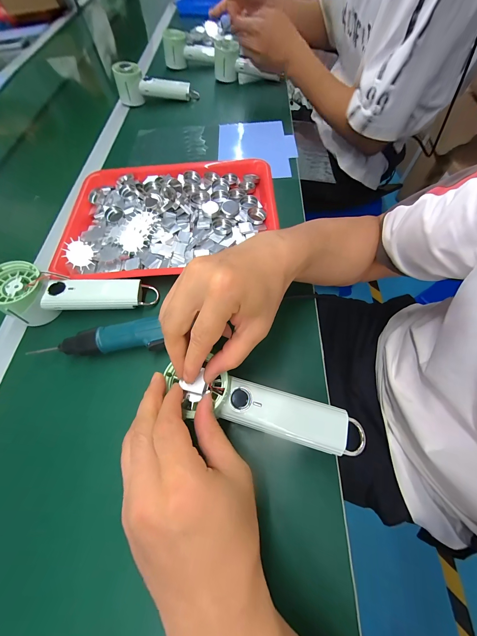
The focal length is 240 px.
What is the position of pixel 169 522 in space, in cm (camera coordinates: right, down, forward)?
(-3.8, 11.1, 12.9)

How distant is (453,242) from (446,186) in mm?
68

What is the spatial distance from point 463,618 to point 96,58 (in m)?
2.679

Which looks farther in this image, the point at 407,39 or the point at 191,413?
the point at 407,39

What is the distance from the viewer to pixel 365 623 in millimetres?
700

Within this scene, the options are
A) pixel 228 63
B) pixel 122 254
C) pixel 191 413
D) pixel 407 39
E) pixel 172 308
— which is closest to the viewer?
pixel 172 308

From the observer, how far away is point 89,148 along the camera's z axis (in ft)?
4.753

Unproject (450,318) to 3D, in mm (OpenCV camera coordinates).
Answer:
(235, 1, 264)

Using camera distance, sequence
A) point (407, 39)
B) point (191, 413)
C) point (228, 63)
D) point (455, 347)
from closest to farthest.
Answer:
point (191, 413), point (455, 347), point (407, 39), point (228, 63)

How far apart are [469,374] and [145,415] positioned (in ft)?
1.048

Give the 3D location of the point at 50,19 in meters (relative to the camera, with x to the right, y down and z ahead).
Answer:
(-0.804, -1.275, 1.018)

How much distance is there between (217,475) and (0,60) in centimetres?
157.3

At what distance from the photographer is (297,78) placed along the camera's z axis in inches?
20.62

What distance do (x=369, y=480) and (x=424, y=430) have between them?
135 mm

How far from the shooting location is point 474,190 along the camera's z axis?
22.8 centimetres

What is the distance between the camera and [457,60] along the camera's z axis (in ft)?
1.464

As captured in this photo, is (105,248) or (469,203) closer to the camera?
(469,203)

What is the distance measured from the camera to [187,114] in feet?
2.101

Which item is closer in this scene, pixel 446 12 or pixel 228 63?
pixel 446 12

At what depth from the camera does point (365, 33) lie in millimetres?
478

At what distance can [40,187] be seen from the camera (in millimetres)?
1306

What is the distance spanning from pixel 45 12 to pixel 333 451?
183.5 cm

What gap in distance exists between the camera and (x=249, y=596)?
0.452 feet
